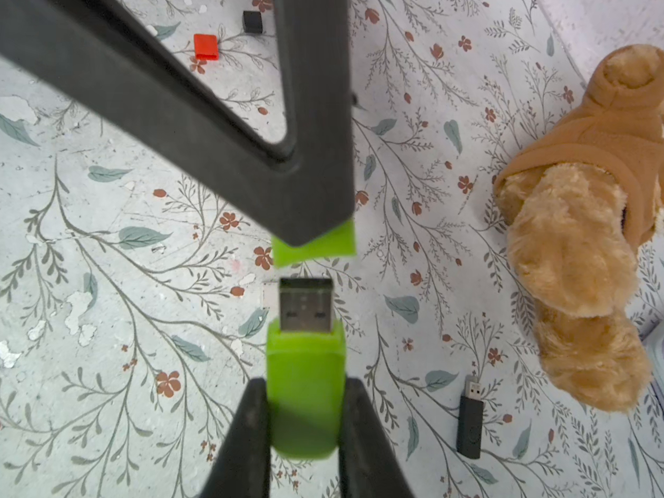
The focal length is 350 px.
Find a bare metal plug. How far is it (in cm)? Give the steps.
Pixel: (305, 303)
Edge pixels: (306, 277), (306, 332)
Size in the image = 332 - 277 = 55 px
True size ~ 1.3 cm
Distance = focal length * true size / size in the image = 350 * 1.3 / 55 = 8.3 cm
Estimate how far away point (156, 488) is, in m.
0.212
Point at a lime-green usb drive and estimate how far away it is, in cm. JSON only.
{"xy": [305, 392], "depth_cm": 8.5}
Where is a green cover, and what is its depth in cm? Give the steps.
Pixel: (314, 244)
Edge pixels: (272, 249), (354, 236)
Size in the image = sqrt((354 - 272)**2 + (249 - 236)**2) = 83 px
True size ~ 1.7 cm
Distance = focal length * true size / size in the image = 350 * 1.7 / 83 = 7.2 cm
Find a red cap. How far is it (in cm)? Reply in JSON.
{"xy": [205, 46], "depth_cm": 26.7}
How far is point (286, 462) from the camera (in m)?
0.238
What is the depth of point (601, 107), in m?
0.278
